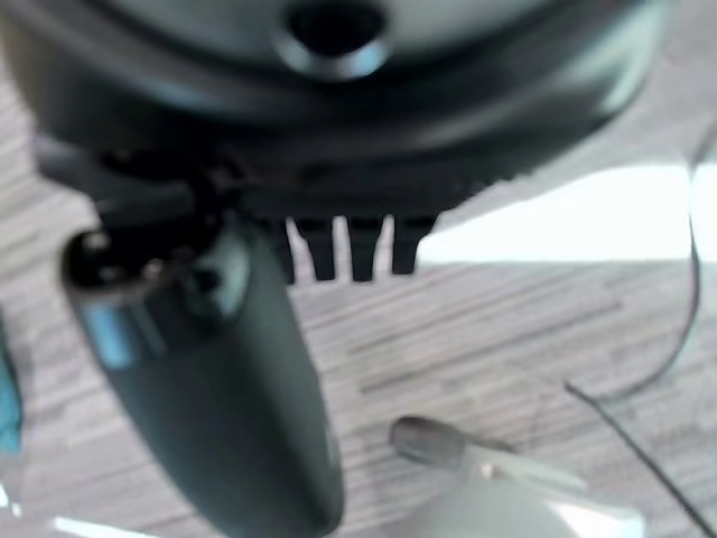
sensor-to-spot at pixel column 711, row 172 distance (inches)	21
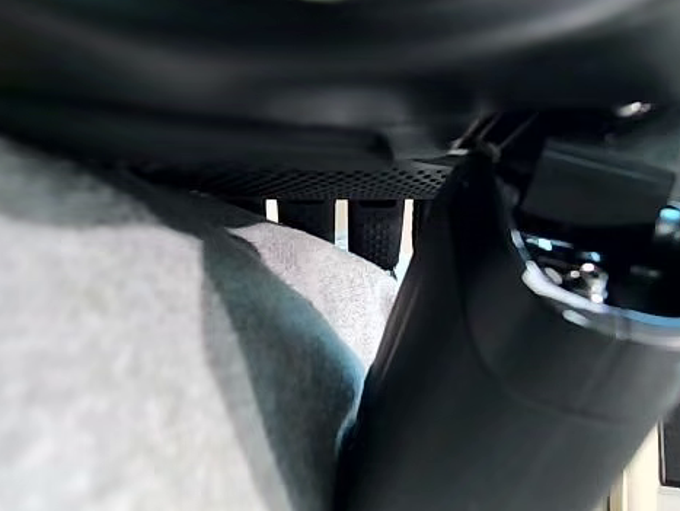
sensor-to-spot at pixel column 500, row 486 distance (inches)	3
